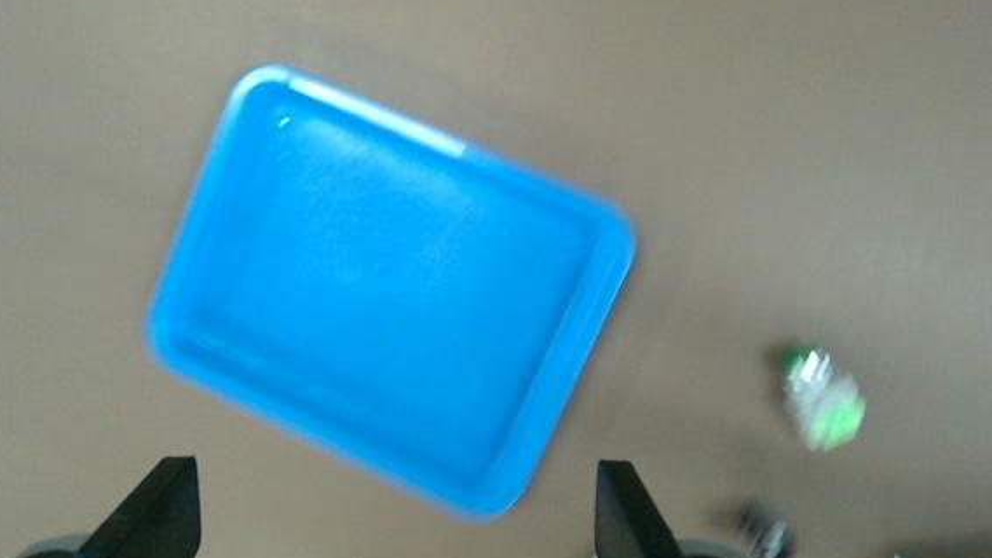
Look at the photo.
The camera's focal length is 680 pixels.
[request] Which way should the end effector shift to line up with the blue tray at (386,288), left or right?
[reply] left
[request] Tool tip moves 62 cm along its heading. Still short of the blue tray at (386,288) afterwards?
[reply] nope
